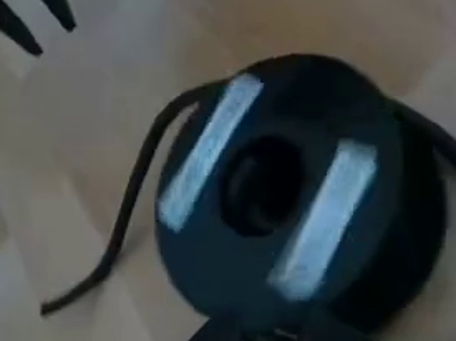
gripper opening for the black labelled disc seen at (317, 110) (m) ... 0.07
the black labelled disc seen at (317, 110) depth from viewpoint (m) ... 0.12
